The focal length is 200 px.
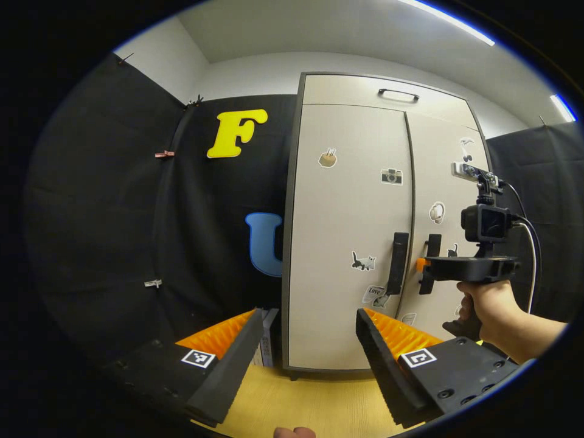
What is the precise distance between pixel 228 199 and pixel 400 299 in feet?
2.62

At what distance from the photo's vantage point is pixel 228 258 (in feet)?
2.81

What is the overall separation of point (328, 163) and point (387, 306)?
0.40 m

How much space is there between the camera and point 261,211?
84.6 centimetres

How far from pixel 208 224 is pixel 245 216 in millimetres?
187

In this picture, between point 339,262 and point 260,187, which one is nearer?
point 339,262

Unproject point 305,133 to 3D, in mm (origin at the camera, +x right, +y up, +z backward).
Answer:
(28, 224, -409)

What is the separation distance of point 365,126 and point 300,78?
10.48 inches

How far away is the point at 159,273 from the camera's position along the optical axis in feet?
2.69

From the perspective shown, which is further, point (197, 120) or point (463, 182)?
point (197, 120)

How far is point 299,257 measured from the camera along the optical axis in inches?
16.04

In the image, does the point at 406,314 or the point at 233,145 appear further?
the point at 233,145

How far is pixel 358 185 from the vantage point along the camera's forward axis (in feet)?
1.26

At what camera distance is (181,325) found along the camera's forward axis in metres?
0.84

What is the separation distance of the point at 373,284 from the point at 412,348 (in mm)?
343

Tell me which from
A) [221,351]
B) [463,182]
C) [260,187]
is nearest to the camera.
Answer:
[221,351]

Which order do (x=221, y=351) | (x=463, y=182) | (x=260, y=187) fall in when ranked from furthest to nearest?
(x=260, y=187) → (x=463, y=182) → (x=221, y=351)

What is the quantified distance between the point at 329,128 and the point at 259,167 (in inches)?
19.98

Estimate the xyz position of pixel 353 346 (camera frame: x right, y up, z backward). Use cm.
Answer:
(15.3, -37.6, -38.5)

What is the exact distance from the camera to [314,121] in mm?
406

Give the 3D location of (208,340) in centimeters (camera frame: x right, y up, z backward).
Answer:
(-5.2, -8.3, -8.8)

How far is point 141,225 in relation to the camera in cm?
72.5

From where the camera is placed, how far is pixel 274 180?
84.2cm
